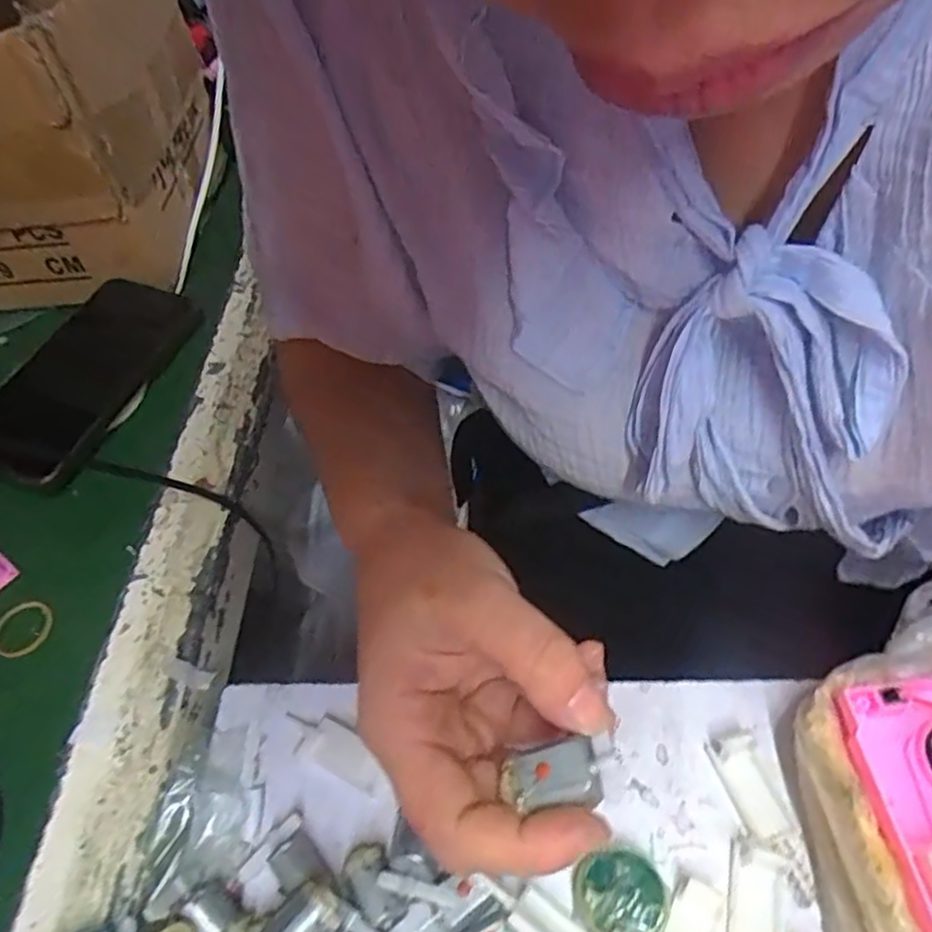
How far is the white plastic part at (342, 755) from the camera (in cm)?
30.6
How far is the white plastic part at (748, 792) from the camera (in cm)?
28.4
